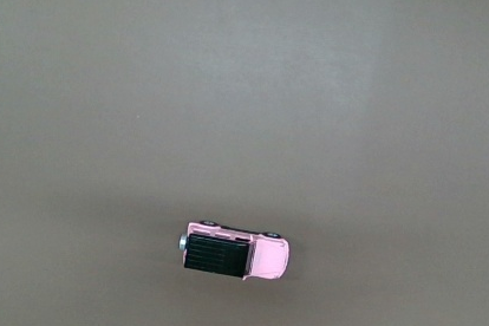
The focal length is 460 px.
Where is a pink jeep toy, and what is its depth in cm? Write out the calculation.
Pixel: (216, 248)
Endpoints: (179, 241), (287, 261)
Size in pixels = √((287 − 179)² + (261 − 241)²) = 110 px
Real size ≈ 13.1 cm
Depth = focal length × real size / size in pixels = 460 × 13.1 / 110 = 54.8 cm
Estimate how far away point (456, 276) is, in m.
0.584
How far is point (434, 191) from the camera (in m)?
0.572
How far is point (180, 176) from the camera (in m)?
0.570
